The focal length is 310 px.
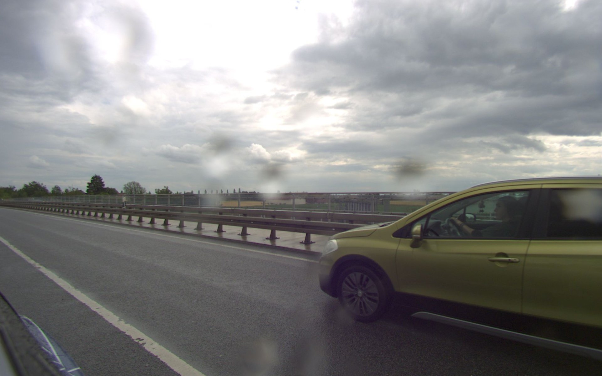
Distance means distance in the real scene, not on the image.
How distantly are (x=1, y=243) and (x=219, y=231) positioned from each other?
263 inches

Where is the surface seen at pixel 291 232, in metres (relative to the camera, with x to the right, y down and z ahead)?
(-0.12, 1.16, 8.30)

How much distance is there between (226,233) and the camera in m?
10.4

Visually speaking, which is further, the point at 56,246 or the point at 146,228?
the point at 146,228

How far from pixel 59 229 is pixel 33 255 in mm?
7424

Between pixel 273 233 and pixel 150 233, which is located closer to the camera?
pixel 273 233

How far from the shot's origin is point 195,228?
12.3 metres

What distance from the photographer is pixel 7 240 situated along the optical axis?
1068 cm

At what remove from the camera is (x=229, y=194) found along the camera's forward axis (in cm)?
1573

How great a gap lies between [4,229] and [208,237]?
11.2 meters

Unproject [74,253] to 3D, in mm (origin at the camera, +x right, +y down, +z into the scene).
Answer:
(-5571, 1630, 7863)

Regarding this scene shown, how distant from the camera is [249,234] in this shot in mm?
10070

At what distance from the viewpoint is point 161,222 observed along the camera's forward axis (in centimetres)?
1492

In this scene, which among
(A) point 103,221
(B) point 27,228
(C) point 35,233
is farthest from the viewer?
(A) point 103,221

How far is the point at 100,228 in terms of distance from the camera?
44.5 feet

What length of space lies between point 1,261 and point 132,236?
13.3ft

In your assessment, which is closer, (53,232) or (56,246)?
(56,246)

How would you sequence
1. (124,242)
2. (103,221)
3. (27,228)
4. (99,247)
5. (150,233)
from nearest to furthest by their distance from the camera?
(99,247)
(124,242)
(150,233)
(27,228)
(103,221)

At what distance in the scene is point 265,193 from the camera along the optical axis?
1389 centimetres

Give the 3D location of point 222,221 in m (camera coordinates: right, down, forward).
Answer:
(-2.42, 1.10, 10.25)

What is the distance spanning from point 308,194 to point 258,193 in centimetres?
287

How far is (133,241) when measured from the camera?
383 inches

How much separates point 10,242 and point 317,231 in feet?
31.9
